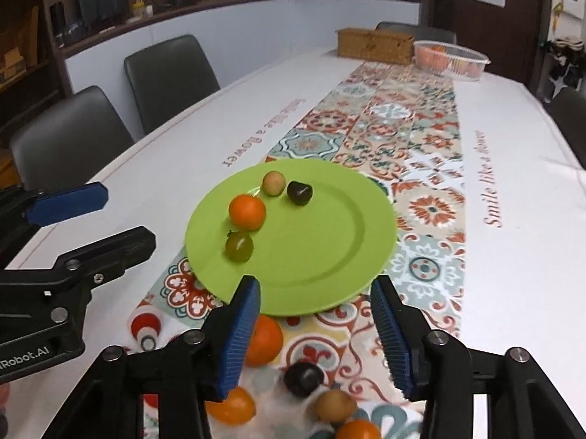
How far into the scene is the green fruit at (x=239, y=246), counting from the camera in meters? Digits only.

0.261

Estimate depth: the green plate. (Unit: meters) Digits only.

0.281

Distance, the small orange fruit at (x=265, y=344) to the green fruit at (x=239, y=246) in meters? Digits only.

0.101

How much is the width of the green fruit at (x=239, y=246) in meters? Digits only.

0.028

